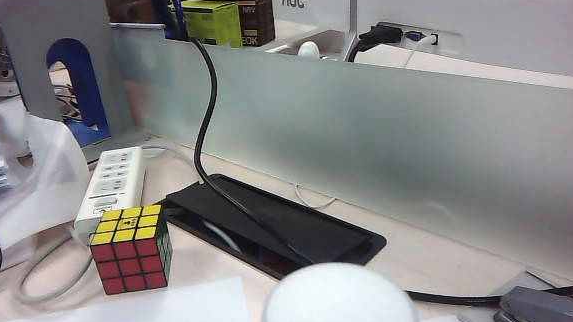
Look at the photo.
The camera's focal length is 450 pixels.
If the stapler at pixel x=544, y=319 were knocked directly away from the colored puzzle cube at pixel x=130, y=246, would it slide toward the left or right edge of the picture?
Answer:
right
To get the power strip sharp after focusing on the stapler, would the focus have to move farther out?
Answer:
yes
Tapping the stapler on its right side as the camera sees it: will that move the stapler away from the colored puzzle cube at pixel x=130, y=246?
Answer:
no
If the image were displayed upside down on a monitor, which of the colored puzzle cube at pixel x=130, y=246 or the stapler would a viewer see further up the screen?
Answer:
the stapler
